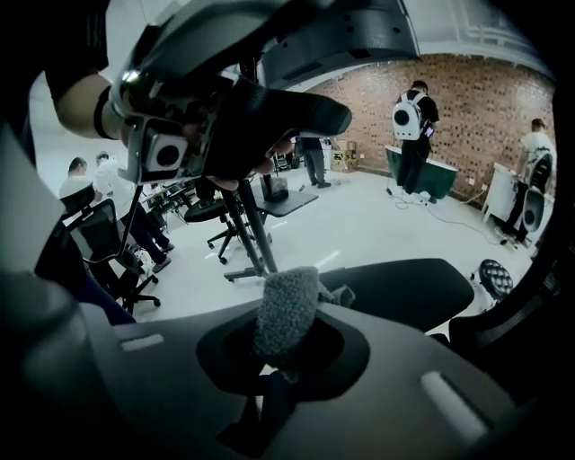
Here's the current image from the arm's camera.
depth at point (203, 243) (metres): 1.561
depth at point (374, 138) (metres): 2.390
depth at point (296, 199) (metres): 0.581
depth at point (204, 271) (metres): 1.156
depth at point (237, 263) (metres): 1.187
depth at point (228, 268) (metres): 1.152
